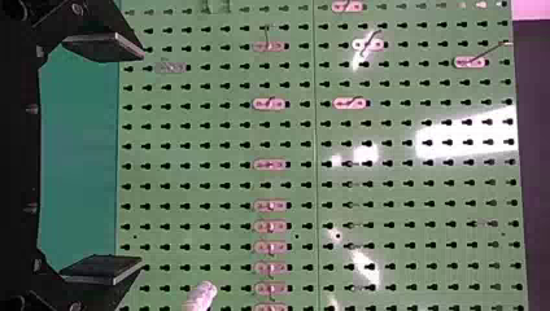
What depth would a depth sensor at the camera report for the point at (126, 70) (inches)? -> Approx. 28 inches
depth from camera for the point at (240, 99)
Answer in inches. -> Approx. 28 inches
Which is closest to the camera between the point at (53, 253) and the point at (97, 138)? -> The point at (53, 253)
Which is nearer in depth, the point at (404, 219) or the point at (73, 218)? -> The point at (73, 218)
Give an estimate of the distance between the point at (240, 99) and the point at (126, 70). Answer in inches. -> Approx. 12 inches
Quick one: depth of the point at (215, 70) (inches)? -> Approx. 28 inches
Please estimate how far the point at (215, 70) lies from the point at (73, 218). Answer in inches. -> Approx. 18 inches
